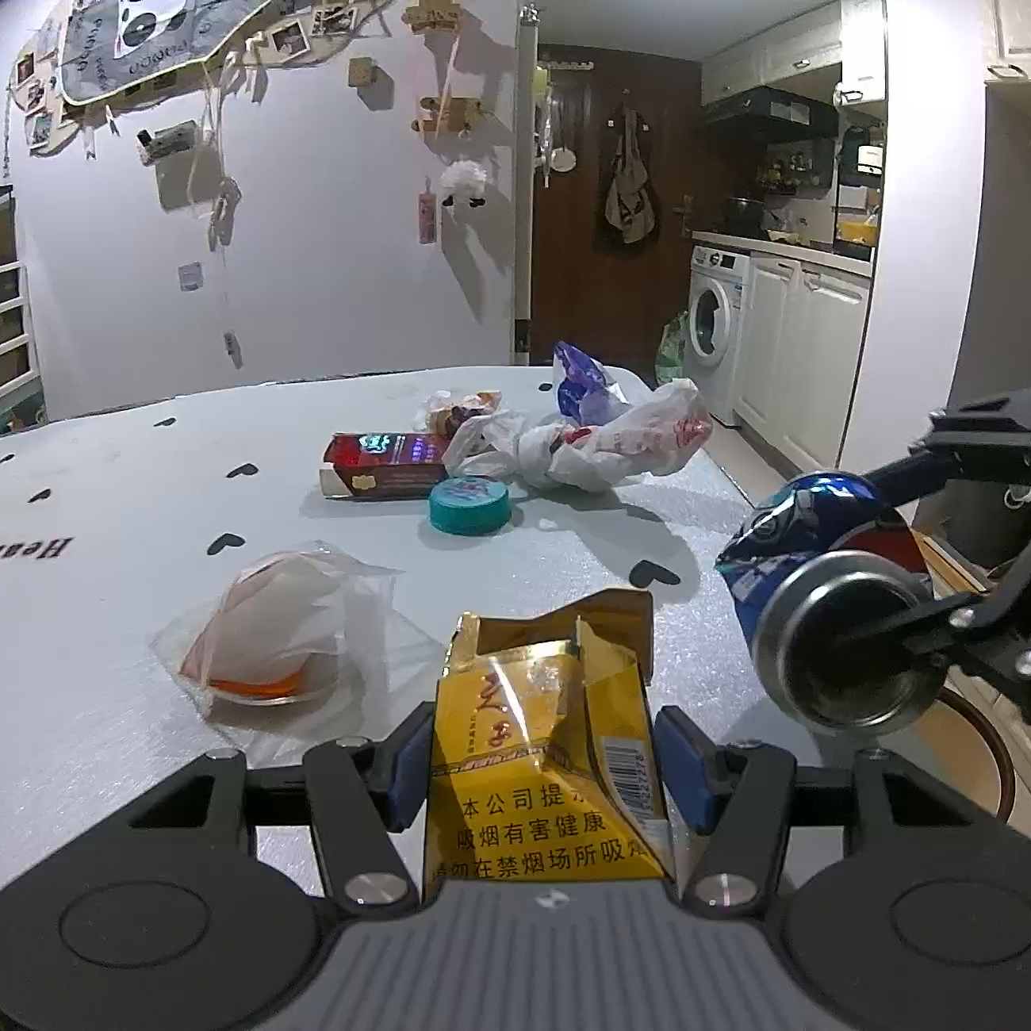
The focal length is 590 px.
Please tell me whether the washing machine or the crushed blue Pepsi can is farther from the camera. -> washing machine
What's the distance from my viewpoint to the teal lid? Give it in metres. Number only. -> 0.343
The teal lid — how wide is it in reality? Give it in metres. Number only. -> 0.048
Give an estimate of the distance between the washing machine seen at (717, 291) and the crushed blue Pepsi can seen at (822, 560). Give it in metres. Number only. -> 2.767
